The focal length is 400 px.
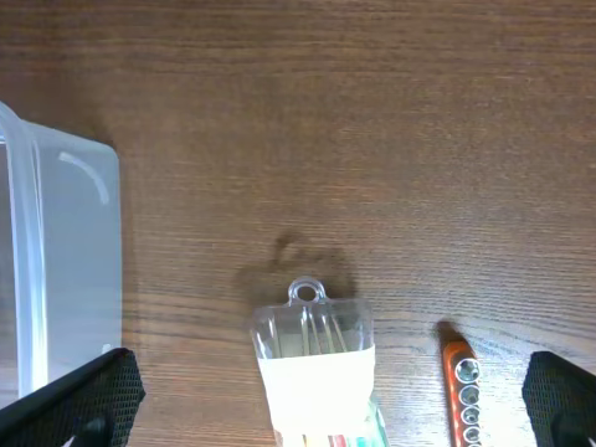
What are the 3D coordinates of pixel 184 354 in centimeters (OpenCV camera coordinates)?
(-7.4, 8.6, 26.9)

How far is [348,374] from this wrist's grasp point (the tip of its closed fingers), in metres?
0.14

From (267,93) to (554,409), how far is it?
0.678ft

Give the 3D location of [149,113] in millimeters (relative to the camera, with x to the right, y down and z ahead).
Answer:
(-88, -65, 246)

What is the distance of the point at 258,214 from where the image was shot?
249 mm

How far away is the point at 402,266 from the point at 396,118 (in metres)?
0.09

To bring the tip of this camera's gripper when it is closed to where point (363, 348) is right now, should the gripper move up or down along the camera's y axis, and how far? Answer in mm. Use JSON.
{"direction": "down", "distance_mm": 34}

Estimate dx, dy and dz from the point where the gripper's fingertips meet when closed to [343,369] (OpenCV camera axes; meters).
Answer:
(0.018, 0.046, 0.126)

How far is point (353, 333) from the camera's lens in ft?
0.74

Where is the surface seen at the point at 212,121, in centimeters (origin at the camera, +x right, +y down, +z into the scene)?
(-5.0, -6.1, 24.2)

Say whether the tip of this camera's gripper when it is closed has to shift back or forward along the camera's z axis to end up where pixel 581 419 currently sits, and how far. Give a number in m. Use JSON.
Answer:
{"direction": "back", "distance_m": 0.024}

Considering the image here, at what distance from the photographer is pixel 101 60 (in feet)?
0.80

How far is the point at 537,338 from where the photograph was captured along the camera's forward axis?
243 millimetres

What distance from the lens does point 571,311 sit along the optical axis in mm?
238

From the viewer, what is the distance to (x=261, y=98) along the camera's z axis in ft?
0.78

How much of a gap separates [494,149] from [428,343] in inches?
4.96

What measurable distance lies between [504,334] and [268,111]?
0.20 m

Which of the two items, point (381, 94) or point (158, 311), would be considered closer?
point (381, 94)

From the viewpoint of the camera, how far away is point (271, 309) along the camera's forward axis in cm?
25.0

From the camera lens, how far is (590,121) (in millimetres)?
219

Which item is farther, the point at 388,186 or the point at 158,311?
the point at 158,311

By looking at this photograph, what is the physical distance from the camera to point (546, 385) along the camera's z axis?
0.08 m

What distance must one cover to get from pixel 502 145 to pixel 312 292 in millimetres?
143

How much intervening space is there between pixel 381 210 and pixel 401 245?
0.98 inches

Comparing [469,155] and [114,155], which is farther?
[114,155]
